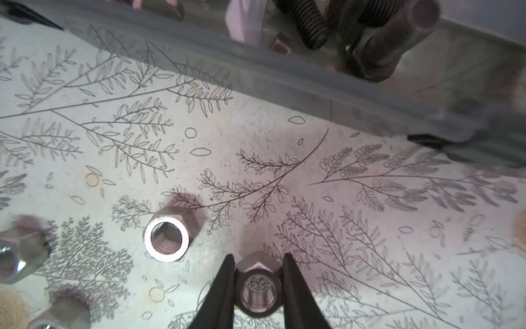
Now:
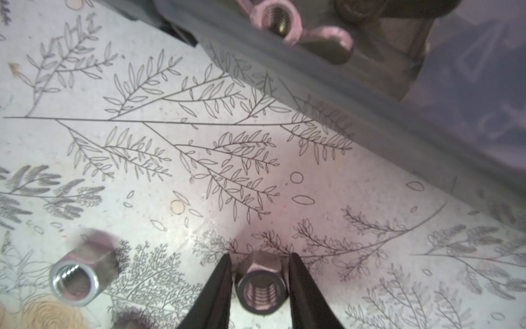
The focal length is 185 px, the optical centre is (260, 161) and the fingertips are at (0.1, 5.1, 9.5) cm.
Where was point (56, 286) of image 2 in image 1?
out of view
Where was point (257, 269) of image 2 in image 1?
[163, 222]
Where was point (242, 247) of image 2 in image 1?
[155, 206]
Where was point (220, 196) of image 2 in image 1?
[127, 163]
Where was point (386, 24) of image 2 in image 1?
out of view
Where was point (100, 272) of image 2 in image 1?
[24, 248]
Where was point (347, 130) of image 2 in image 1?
[225, 82]
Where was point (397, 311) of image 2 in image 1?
[310, 242]
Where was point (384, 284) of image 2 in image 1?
[291, 217]
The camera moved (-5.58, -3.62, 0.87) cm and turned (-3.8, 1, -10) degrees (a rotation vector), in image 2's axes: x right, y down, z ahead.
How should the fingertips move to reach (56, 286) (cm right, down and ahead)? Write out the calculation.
In image 1: out of view, so can't triangulate
Depth by eye ≈ 8.9 cm
Right of the camera ≈ -9.8 cm
Down from the camera ≈ 5.6 cm
From the fingertips = (right, down, depth) - fingertips = (-9.8, 5.6, 8.9) - (0.1, 5.1, 9.5) = (-9.9, 0.5, -0.6) cm
If I closed now, would that point be between the fingertips? no
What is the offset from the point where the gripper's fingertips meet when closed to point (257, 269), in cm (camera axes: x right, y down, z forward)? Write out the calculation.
In image 1: (163, 222)
Lens distortion: small
Corrected for the turn = (163, 222) rotated by (3.8, -1, 10) degrees = (152, 191)
Shift in x = 152 - 257 = -105 px
Pixels from centre = 152 - 260 = -108 px
Depth = (focal length × move right - pixels from centre × move ahead) / shift = (185 × (-5.58) - (-108) × 0.87) / (-105) = (-1032.3 - (-93.96)) / (-105) = -938.34 / (-105) = 8.9 cm
Right of the camera ≈ -0.1 cm
Down from the camera ≈ 4.9 cm
From the fingertips = (right, down, depth) - fingertips = (-0.1, 4.9, 8.9) - (0.1, 5.1, 9.5) = (-0.2, -0.2, -0.6) cm
If I closed now, would that point be between the fingertips? yes
